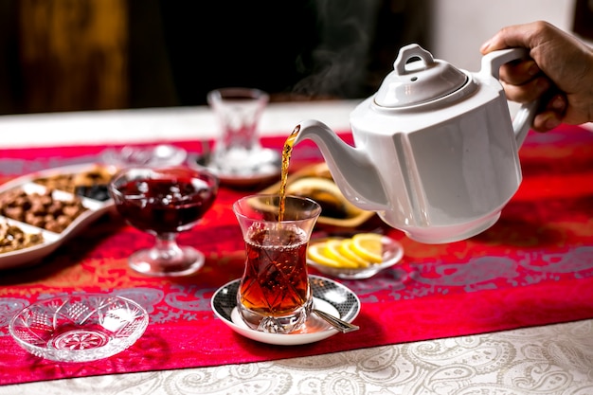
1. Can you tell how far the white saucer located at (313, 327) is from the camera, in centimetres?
91.7 centimetres
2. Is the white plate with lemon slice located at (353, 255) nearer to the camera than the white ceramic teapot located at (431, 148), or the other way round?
The white ceramic teapot
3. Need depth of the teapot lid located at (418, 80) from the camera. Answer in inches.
35.3 inches
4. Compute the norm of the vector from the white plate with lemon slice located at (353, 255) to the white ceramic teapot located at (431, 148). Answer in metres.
0.194 metres
